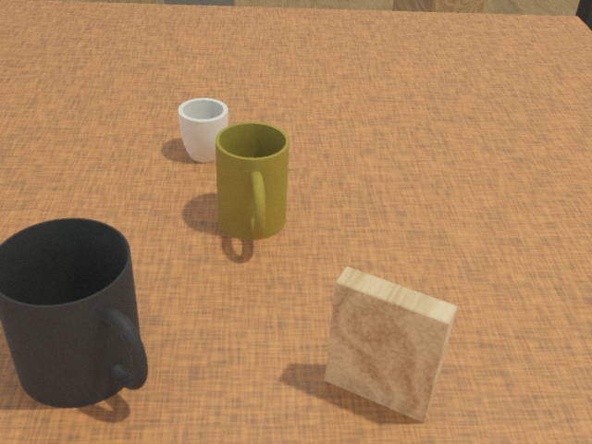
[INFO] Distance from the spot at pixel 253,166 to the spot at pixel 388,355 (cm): 21.1 cm
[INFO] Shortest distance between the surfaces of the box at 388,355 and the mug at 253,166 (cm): 12.7 cm
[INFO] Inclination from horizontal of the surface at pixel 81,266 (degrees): 90 deg
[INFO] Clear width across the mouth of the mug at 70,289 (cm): 8.8 cm
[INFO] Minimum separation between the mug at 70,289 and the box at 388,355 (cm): 12.5 cm
